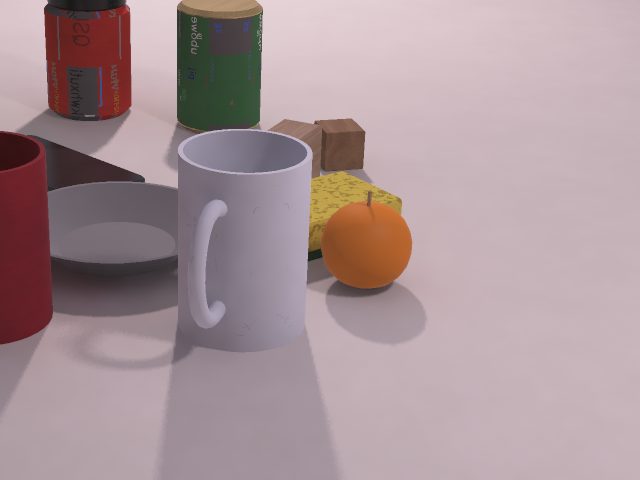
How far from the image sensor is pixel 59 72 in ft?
3.61

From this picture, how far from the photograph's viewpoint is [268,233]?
718mm

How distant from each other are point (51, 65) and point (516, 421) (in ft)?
1.96

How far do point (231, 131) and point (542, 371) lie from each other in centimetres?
23.6

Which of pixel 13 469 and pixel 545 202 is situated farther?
pixel 545 202

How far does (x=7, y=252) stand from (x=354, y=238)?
8.54 inches

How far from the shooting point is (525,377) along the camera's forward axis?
0.73 m

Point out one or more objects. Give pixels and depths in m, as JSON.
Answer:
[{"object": "cube", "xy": [341, 144], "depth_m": 1.024}, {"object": "plate", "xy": [114, 227], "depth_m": 0.896}]

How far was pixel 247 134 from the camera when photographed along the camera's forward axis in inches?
30.34

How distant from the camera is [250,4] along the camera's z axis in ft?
3.55

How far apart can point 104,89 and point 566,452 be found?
599 mm

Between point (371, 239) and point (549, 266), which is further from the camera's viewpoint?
point (549, 266)

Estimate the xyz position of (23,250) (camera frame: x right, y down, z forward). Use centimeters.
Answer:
(-17.2, 0.6, 72.8)

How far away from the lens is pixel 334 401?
69.9cm

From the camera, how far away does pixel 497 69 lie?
1334 mm

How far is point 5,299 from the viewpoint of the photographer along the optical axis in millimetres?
731

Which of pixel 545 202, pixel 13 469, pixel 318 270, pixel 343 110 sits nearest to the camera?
pixel 13 469

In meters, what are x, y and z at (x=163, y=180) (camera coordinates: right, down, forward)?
(-0.124, -0.047, 0.995)
